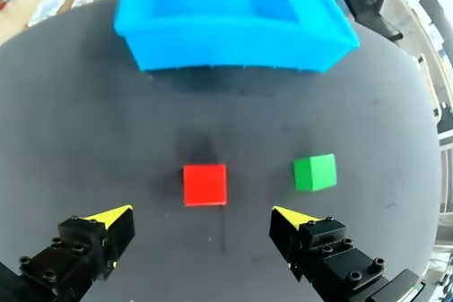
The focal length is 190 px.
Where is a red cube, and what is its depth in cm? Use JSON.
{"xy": [204, 184], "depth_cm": 13.4}
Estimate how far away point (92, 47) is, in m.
0.184
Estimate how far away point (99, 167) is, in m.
0.158
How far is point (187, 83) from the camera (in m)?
0.180
